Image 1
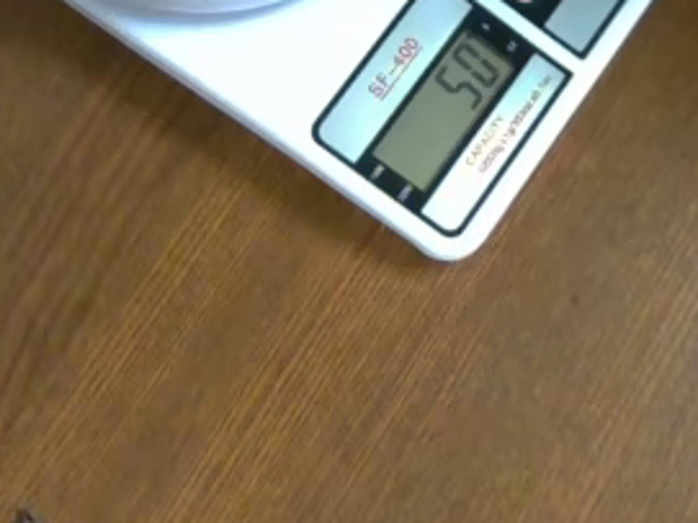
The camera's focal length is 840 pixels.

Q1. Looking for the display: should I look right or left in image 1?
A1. right

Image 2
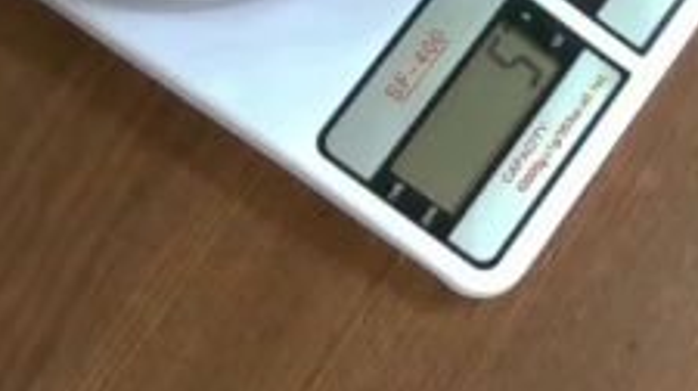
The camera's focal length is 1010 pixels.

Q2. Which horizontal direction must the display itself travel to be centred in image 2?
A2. left

